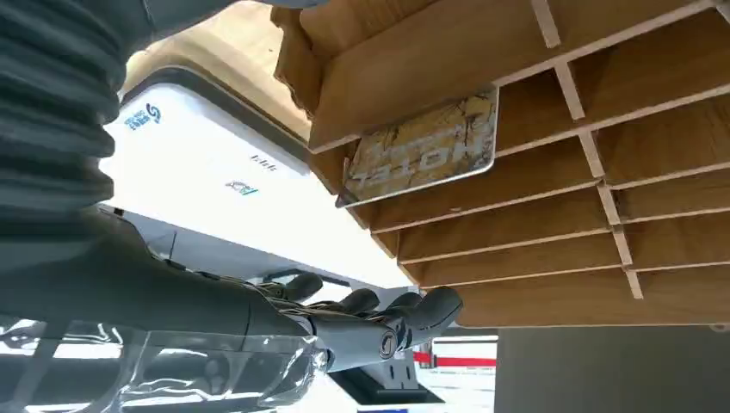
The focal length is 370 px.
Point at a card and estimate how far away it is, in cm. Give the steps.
Location: (422, 149)
Edges: (343, 184), (496, 126)
Size in pixels = sqrt((496 - 343)**2 + (184 - 126)**2) = 164 px
Actual size ~ 5.3 cm
Depth = focal length * actual size / size in pixels = 370 * 5.3 / 164 = 12.0 cm
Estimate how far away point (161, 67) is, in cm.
22.5
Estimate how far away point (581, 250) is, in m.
0.171
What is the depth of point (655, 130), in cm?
12.9
